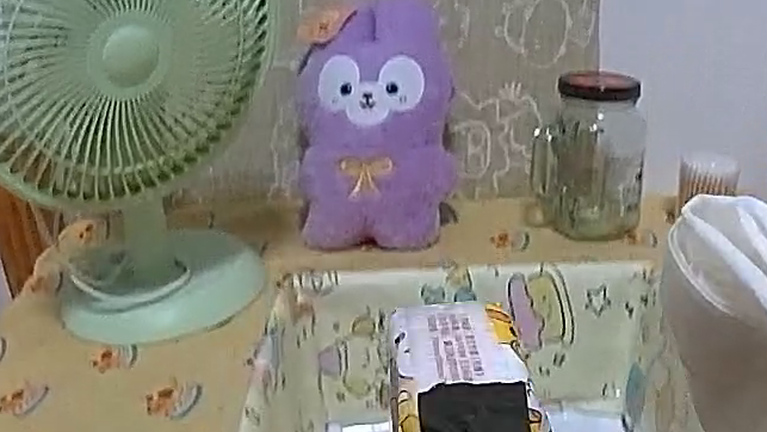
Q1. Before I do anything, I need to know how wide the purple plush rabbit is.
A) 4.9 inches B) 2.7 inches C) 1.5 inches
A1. A

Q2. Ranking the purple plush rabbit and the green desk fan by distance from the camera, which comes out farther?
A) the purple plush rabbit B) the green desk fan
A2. A

